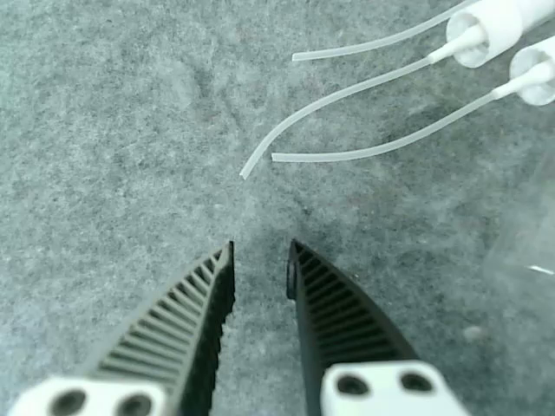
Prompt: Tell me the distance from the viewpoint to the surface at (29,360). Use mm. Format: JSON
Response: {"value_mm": 147}

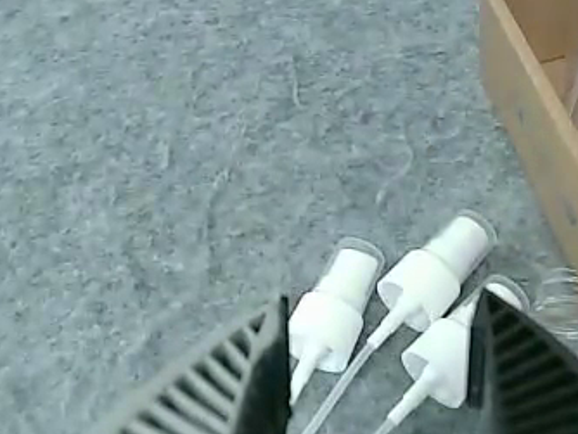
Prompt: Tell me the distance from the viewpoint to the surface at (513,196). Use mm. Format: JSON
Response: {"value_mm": 269}

